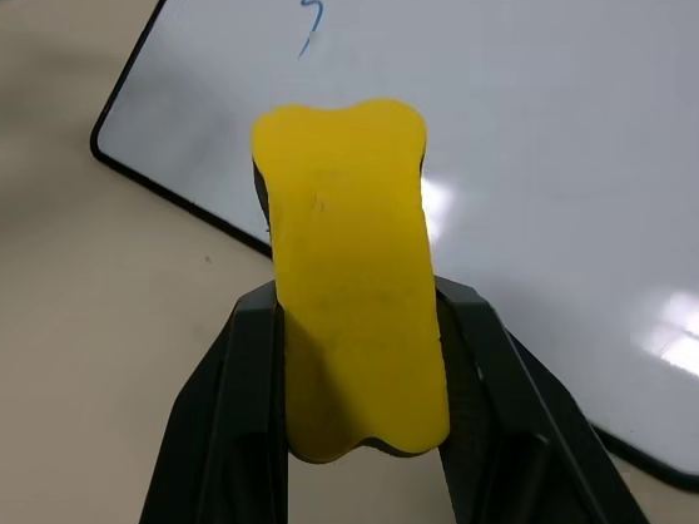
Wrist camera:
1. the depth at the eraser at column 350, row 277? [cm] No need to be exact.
Roughly 8cm.
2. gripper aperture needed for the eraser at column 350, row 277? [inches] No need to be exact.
Roughly 1in.
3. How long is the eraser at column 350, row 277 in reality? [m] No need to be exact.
Roughly 0.06m.
